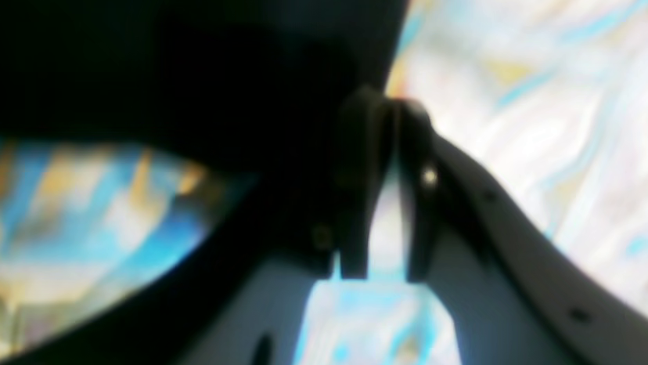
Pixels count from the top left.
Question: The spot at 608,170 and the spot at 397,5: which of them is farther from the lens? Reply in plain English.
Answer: Of the two, the spot at 608,170 and the spot at 397,5, the farther is the spot at 608,170.

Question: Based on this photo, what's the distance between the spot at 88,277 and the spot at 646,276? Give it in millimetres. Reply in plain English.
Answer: The straight-line distance between the spot at 88,277 and the spot at 646,276 is 186 mm.

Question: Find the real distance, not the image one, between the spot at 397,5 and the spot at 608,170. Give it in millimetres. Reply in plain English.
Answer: The distance from the spot at 397,5 to the spot at 608,170 is 89 mm.

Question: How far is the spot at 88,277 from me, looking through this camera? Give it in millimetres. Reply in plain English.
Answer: The estimated depth of the spot at 88,277 from the camera is 128 mm.

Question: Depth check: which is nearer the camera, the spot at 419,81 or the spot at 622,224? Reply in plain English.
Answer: Depth-wise, of the spot at 419,81 and the spot at 622,224, the nearer is the spot at 419,81.

